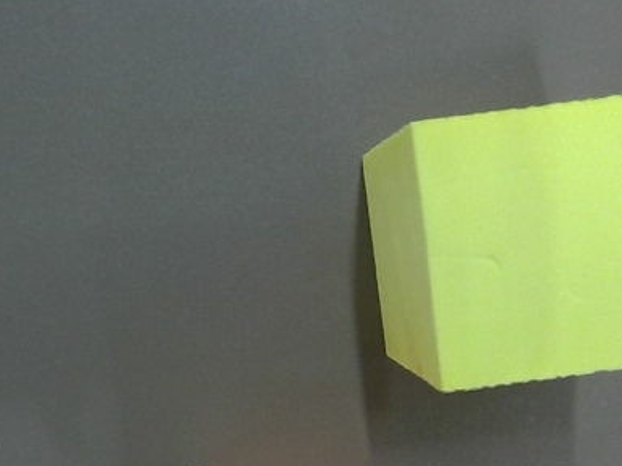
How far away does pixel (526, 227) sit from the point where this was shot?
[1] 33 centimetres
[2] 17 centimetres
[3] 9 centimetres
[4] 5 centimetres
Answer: [2]
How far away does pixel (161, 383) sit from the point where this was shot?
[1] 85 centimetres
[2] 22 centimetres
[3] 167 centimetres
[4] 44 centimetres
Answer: [2]
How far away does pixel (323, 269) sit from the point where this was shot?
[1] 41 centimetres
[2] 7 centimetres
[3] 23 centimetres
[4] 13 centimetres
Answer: [3]
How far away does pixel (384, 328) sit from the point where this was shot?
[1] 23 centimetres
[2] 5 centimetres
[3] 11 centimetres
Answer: [1]
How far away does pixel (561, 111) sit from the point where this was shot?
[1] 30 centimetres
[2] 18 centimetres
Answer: [2]
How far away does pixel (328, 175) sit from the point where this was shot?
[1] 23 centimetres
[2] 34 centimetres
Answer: [1]
